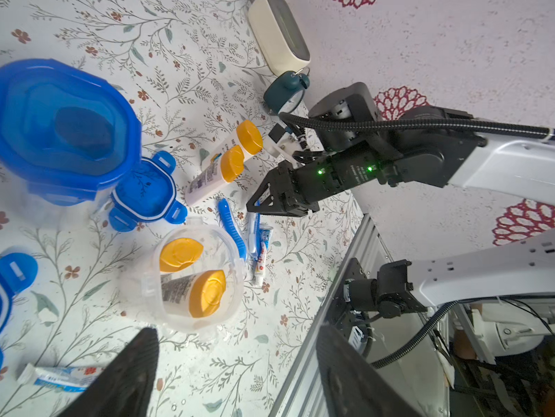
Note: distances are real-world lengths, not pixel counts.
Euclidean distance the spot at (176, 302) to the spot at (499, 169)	34 centimeters
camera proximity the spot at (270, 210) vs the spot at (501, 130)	the spot at (501, 130)
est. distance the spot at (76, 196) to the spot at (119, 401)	12 centimeters
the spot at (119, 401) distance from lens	6 centimeters
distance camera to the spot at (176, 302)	20 centimeters
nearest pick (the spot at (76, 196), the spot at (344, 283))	the spot at (76, 196)
